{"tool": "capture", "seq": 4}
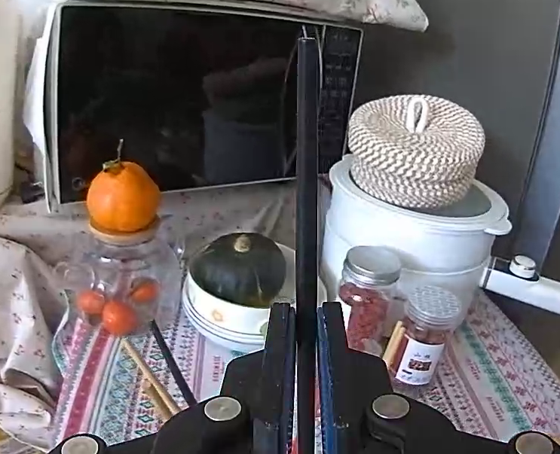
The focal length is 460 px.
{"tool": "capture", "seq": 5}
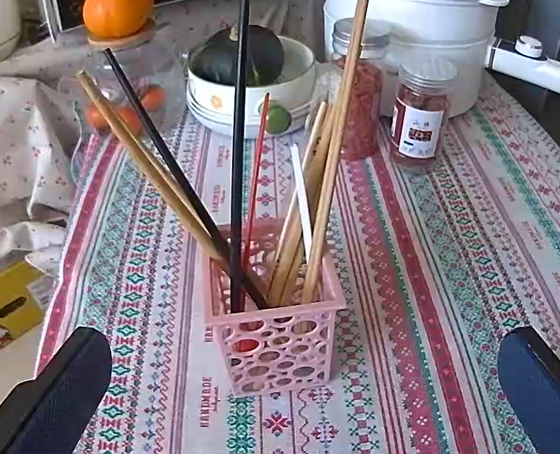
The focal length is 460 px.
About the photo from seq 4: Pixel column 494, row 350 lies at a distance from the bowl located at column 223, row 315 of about 365 millimetres.
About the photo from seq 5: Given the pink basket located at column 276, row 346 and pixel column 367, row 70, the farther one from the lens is pixel column 367, row 70.
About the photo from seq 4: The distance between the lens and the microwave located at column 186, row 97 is 571 millimetres.
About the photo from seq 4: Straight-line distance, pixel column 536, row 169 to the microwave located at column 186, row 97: 532 millimetres.
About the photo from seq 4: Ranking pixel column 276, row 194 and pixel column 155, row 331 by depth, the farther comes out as pixel column 276, row 194.
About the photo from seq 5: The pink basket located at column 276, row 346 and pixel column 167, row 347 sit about 112 millimetres from each other.
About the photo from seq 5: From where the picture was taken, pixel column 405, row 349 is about 333 millimetres away.
